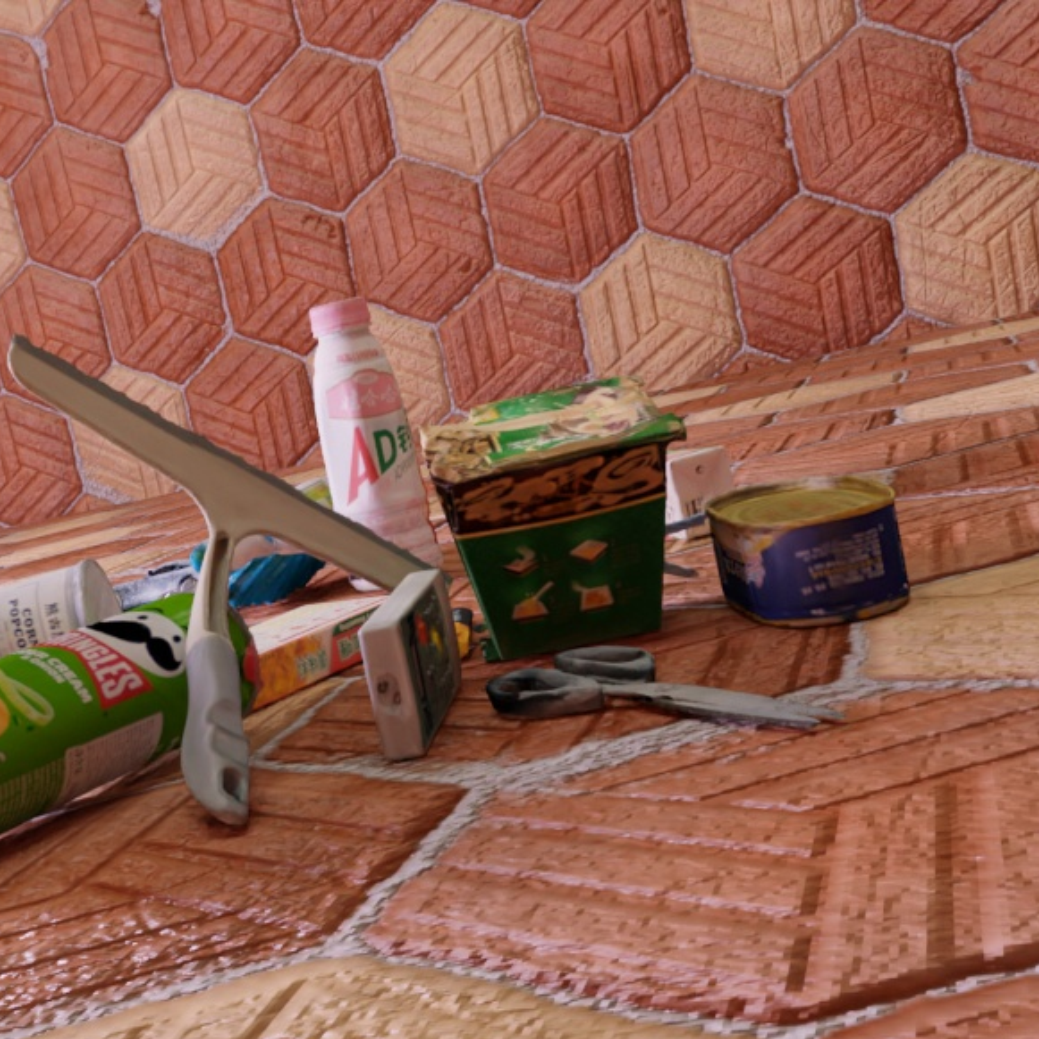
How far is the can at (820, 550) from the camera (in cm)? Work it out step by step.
Edges: (714, 552), (904, 552)
Physical span ≈ 8.9 cm
Span in the image = 904 - 714 = 190 px
Focal length ≈ 1640 px
Distance from the camera = focal length · physical span / span in the image = 1640 · 8.9 / 190 = 76.8 cm
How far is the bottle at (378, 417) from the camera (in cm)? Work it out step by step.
Edges: (350, 298), (402, 549)
Physical span ≈ 17.7 cm
Span in the image = √((402 - 350)² + (549 - 298)²) = 256 px
Distance from the camera = focal length · physical span / span in the image = 1640 · 17.7 / 256 = 113.4 cm
